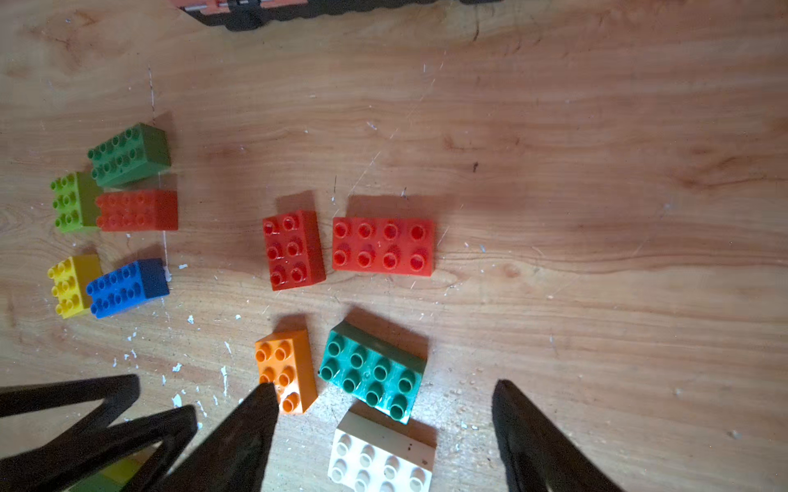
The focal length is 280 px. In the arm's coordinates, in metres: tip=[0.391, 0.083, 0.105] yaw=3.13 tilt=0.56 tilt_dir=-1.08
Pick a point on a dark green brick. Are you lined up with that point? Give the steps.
Dark green brick: at (373, 374)
Spot straight below the gripper: (427, 326)
Error right in the image ~ -0.030 m
Error up in the image ~ -0.024 m
Image right, in the arm's axes = (cos(yaw), sin(yaw)) = (cos(3.13), sin(3.13)) = (-1.000, 0.012)
Image up, in the arm's axes = (-sin(yaw), cos(yaw)) = (-0.012, -1.000)
Move = error right * image right + error up * image up = -0.030 * (-1.000, 0.012) + (-0.024) * (-0.012, -1.000) = (0.030, 0.024) m
New position = tip + move = (0.391, 0.083) + (0.030, 0.024) = (0.421, 0.107) m
Length of the move = sqrt(0.030**2 + 0.024**2) = 0.038 m
Lined up (within 0.02 m)? 0.038 >= 0.02, so no
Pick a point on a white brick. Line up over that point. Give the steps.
White brick: at (380, 459)
Spot straight below the gripper: (427, 326)
Error right in the image ~ -0.027 m
Error up in the image ~ -0.075 m
Image right, in the arm's axes = (cos(yaw), sin(yaw)) = (cos(3.13), sin(3.13)) = (-1.000, 0.012)
Image up, in the arm's axes = (-sin(yaw), cos(yaw)) = (-0.012, -1.000)
Move = error right * image right + error up * image up = -0.027 * (-1.000, 0.012) + (-0.075) * (-0.012, -1.000) = (0.028, 0.075) m
New position = tip + move = (0.391, 0.083) + (0.028, 0.075) = (0.419, 0.158) m
Length of the move = sqrt(0.028**2 + 0.075**2) = 0.080 m
Lined up to begin with (within 0.02 m)? 0.080 >= 0.02, so no
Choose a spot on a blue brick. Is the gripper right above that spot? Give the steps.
Blue brick: at (126, 287)
Spot straight below the gripper: (427, 326)
Error right in the image ~ -0.256 m
Error up in the image ~ 0.014 m
Image right, in the arm's axes = (cos(yaw), sin(yaw)) = (cos(3.13), sin(3.13)) = (-1.000, 0.012)
Image up, in the arm's axes = (-sin(yaw), cos(yaw)) = (-0.012, -1.000)
Move = error right * image right + error up * image up = -0.256 * (-1.000, 0.012) + 0.014 * (-0.012, -1.000) = (0.256, -0.017) m
New position = tip + move = (0.391, 0.083) + (0.256, -0.017) = (0.647, 0.066) m
Length of the move = sqrt(0.256**2 + (-0.017)**2) = 0.257 m
Lined up (within 0.02 m)? 0.257 >= 0.02, so no
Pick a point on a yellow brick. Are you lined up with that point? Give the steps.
Yellow brick: at (70, 285)
Spot straight below the gripper: (427, 326)
Error right in the image ~ -0.331 m
Error up in the image ~ 0.012 m
Image right, in the arm's axes = (cos(yaw), sin(yaw)) = (cos(3.13), sin(3.13)) = (-1.000, 0.012)
Image up, in the arm's axes = (-sin(yaw), cos(yaw)) = (-0.012, -1.000)
Move = error right * image right + error up * image up = -0.331 * (-1.000, 0.012) + 0.012 * (-0.012, -1.000) = (0.331, -0.016) m
New position = tip + move = (0.391, 0.083) + (0.331, -0.016) = (0.722, 0.067) m
Length of the move = sqrt(0.331**2 + (-0.016)**2) = 0.331 m
Lined up (within 0.02 m)? 0.331 >= 0.02, so no
